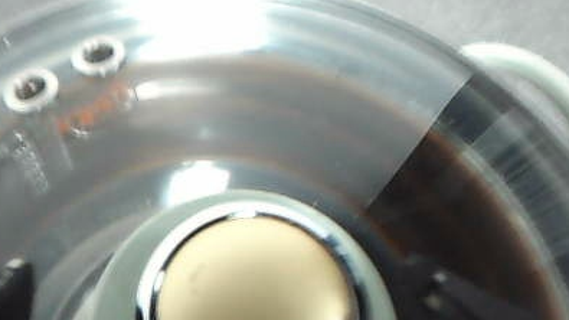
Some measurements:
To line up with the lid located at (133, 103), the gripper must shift left.
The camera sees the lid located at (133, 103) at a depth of 22 cm.
